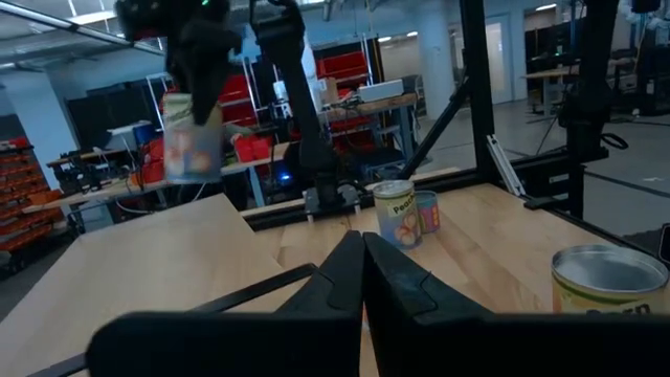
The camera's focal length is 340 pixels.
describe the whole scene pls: A black gripper points out over a wooden work table with a few labelled cans standing on it, while another dark robot arm at the left holds a blurry can in the air. Black frame bars run along and above the table. Behind it is a workshop with benches, red and orange storage bins, and a pale column.
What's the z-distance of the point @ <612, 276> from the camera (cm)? 25.4
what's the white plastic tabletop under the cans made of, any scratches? The tabletop isn't white plastic, it looks like light brown wood, and no scratches are clearly visible.
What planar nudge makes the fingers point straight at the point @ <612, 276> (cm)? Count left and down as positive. [-19.8, 9.2]
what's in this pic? A wrist camera view of a wooden table with several cans on it, a black gripper in front, and another robot arm holding up a can in a workshop.
